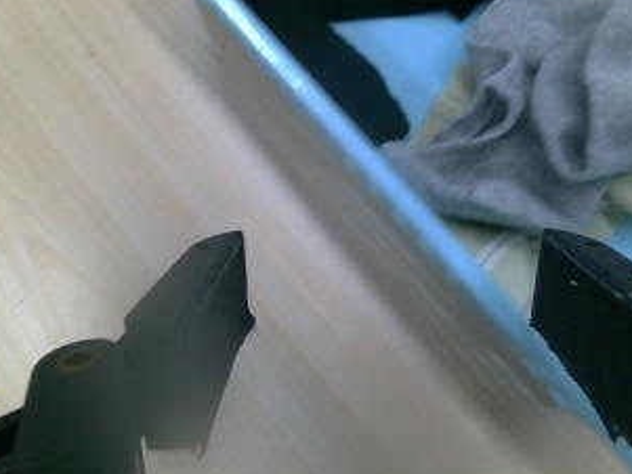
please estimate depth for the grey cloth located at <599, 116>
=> Depth: 15.8 cm.
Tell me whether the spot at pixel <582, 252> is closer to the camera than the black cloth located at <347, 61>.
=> yes
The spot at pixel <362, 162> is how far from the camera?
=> Close to 12.3 cm.
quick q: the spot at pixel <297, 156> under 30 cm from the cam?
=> yes
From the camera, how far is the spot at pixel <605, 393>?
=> Close to 7.5 cm.
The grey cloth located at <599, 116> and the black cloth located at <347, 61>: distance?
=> The distance is about 10.7 cm.
